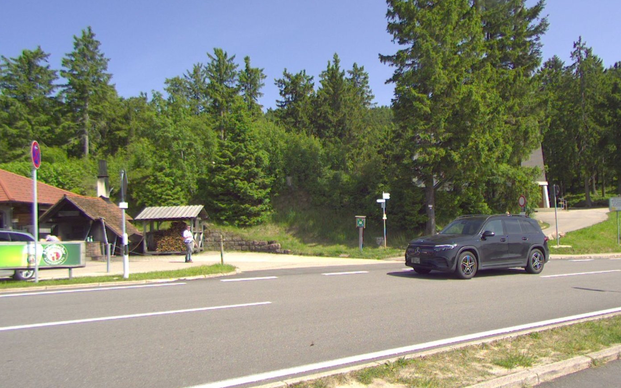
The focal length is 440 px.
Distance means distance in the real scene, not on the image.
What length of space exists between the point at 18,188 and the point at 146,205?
7475 millimetres

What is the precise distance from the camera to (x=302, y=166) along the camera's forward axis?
32408mm

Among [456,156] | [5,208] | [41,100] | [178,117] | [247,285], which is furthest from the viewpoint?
[41,100]

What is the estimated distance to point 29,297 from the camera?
310 inches

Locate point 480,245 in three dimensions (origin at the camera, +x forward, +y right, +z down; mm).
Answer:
(11620, 4548, 1327)

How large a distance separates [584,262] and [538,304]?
9256mm

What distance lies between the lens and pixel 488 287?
29.8 ft

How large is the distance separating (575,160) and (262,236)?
50.0 meters

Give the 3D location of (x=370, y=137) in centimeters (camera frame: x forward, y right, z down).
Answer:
(7194, 986, -879)

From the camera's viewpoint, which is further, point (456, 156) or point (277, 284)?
point (456, 156)

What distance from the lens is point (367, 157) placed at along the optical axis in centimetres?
3194

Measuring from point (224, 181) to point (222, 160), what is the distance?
6.49 ft

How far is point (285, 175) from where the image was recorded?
3211 centimetres

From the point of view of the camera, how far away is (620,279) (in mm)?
10475

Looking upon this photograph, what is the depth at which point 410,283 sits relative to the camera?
31.4 feet

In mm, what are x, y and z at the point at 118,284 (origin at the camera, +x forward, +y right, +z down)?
(9477, -4103, 1867)

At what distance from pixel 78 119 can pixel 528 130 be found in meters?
52.6

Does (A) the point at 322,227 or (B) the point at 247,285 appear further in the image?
(A) the point at 322,227

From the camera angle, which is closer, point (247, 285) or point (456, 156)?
point (247, 285)

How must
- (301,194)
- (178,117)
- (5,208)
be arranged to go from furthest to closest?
(178,117), (301,194), (5,208)

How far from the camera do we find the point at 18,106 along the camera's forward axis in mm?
55781

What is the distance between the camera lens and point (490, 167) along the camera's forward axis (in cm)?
2696

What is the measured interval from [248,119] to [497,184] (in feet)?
66.5
